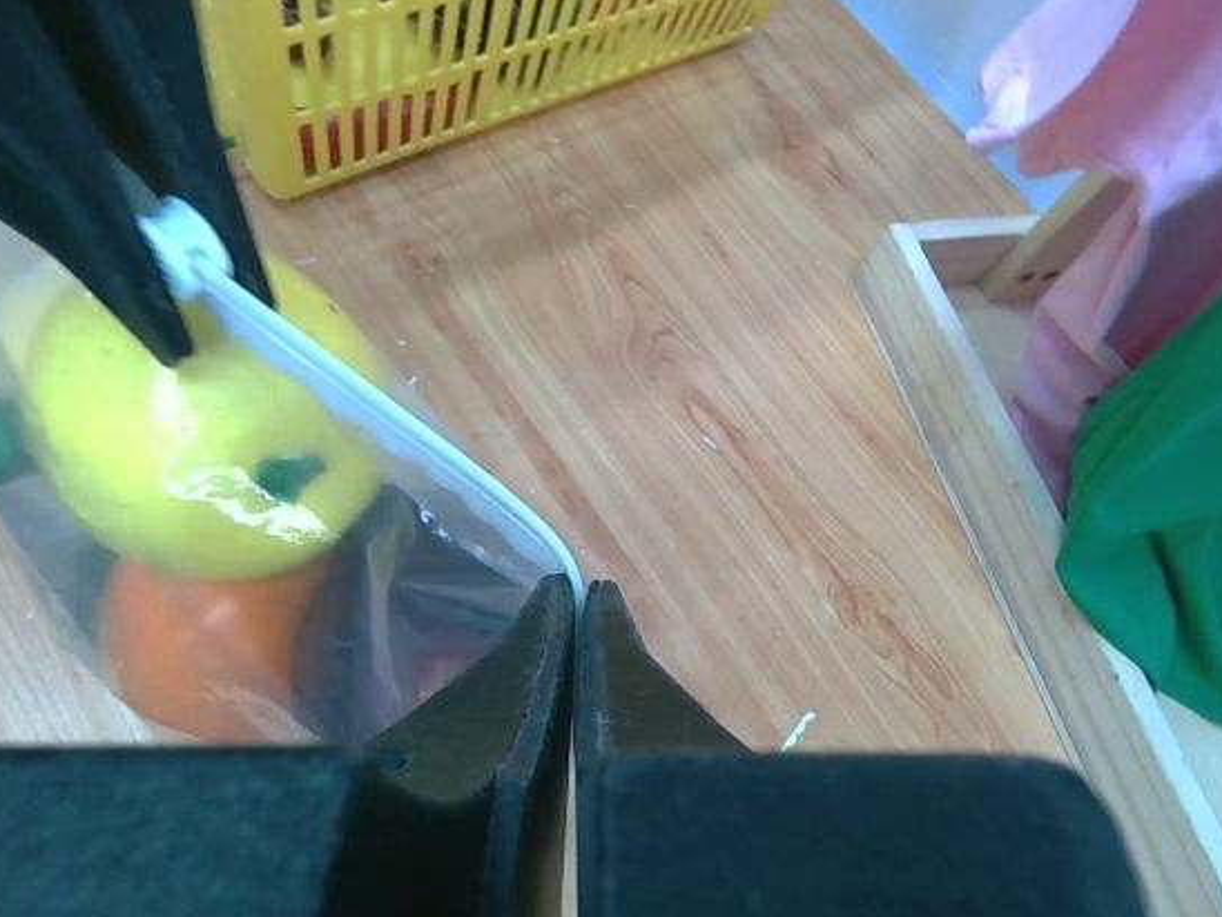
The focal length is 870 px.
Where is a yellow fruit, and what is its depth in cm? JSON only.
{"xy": [204, 465], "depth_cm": 17.4}
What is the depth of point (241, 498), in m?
0.178
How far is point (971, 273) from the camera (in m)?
0.558
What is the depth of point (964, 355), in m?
0.473
